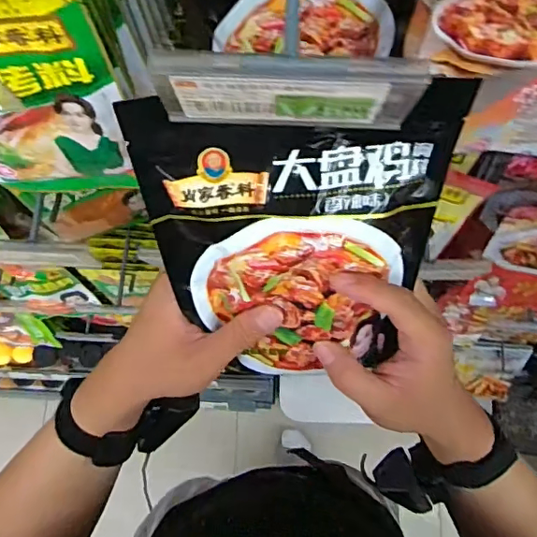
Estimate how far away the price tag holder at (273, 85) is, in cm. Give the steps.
Edge pixels: (150, 74), (431, 83)
Real span ≈ 10.9 cm
Span in pixels = sqrt((431 - 150)^2 + (83 - 74)^2) = 281 px
Focal length ≈ 530 px
Depth = focal length * real span / span in pixels = 530 * 10.9 / 281 = 20.6 cm
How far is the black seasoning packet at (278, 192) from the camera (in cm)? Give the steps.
Edge pixels: (114, 104), (473, 104)
Real span ≈ 20.2 cm
Span in pixels = 473 - 114 = 359 px
Depth = focal length * real span / span in pixels = 530 * 20.2 / 359 = 29.8 cm
